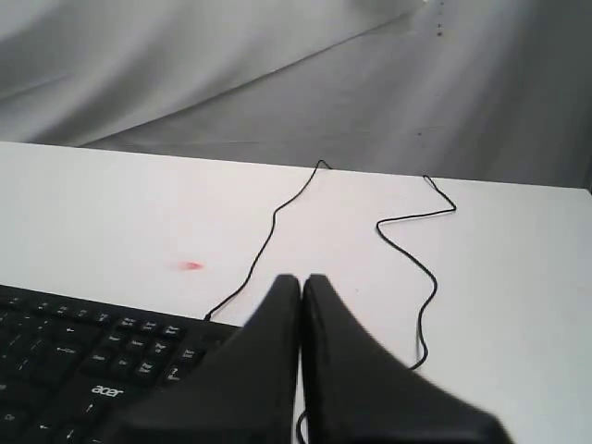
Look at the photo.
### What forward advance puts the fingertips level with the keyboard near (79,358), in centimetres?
Around 17.7cm forward.

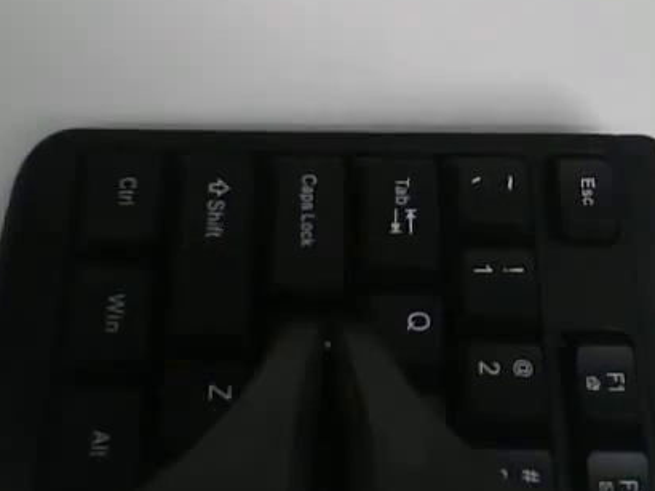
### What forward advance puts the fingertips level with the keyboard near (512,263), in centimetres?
Around 4.2cm forward.

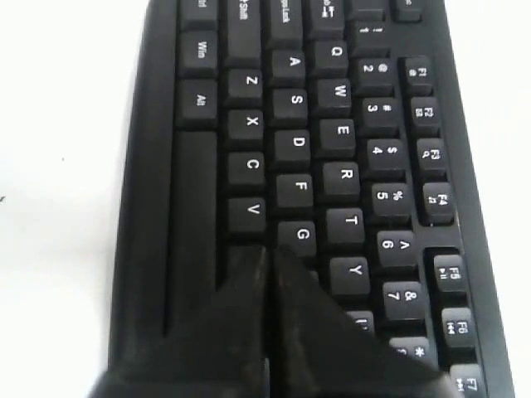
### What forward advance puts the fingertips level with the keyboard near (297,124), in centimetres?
Around 7.0cm forward.

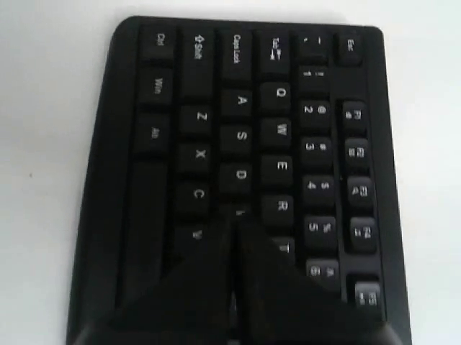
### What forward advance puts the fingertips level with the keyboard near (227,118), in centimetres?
Around 6.4cm forward.

